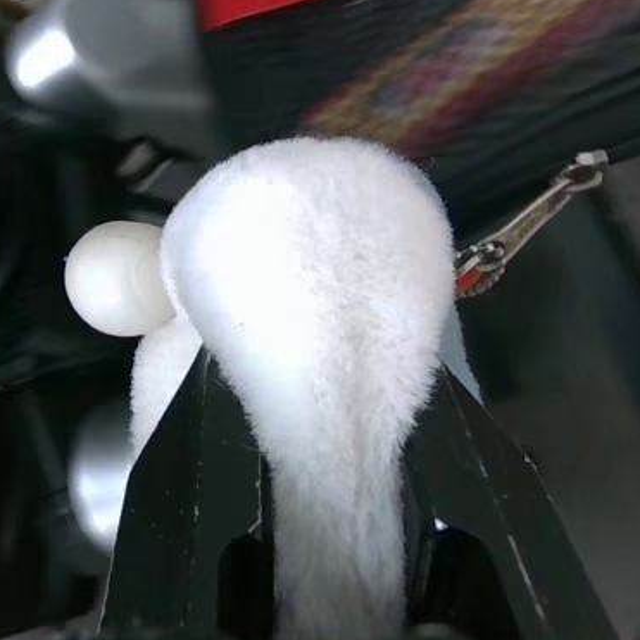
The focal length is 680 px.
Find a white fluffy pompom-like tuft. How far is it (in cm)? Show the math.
Pixel: (309, 285)
Opposite edges: (218, 163), (402, 591)
Span in the image = sqrt((402 - 218)^2 + (591 - 163)^2) = 466 px
Real span ≈ 4.9 cm
Distance from the camera = focal length * real span / span in the image = 680 * 4.9 / 466 = 7.2 cm
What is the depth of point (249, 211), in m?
0.073
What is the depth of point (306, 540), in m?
0.063
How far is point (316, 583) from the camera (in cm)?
6.2
